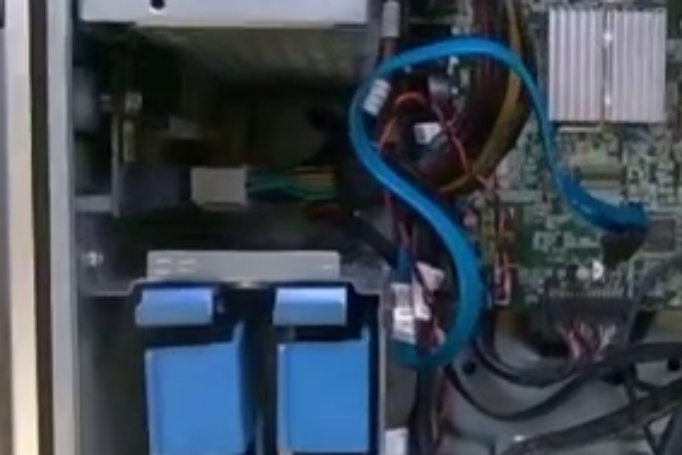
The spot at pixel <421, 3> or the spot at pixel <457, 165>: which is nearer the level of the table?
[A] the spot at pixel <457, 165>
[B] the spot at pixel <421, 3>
B
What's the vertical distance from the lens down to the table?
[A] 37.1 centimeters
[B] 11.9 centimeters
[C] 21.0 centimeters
A
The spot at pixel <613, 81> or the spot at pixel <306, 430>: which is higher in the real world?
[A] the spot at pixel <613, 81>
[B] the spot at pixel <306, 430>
B
